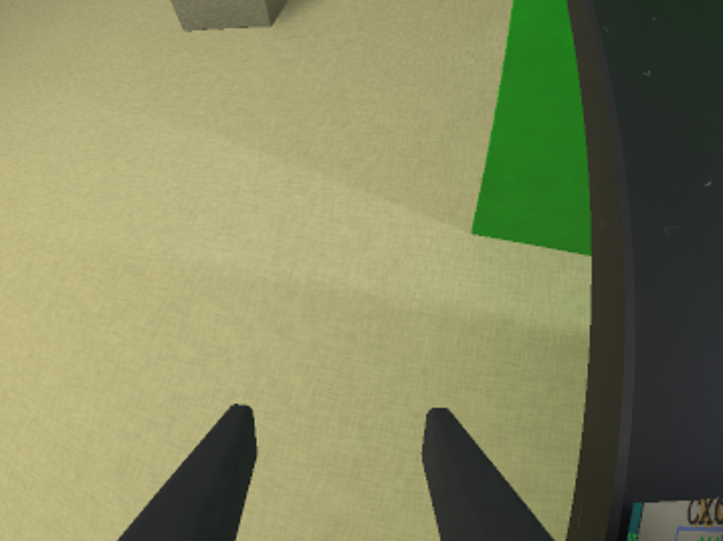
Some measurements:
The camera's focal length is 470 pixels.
Which direction and how far sideways to align the fingertips with the surface at (667, 281) in centimeters? Round it.
right by 8 cm
For a student exercise: find the displacement, in the gripper frame, from the fingertips to the surface at (637, 212). Answer in centimeters. Round it.
right by 8 cm, up by 4 cm and forward by 4 cm
How do I reposition the tool tip sideways and up or down so it's aimed at the surface at (659, 83) in centimeters? Round it.
right by 11 cm and up by 8 cm
Forward gap along the approach axis between gripper tips and the surface at (659, 83) in centimeters? Round it.
~8 cm
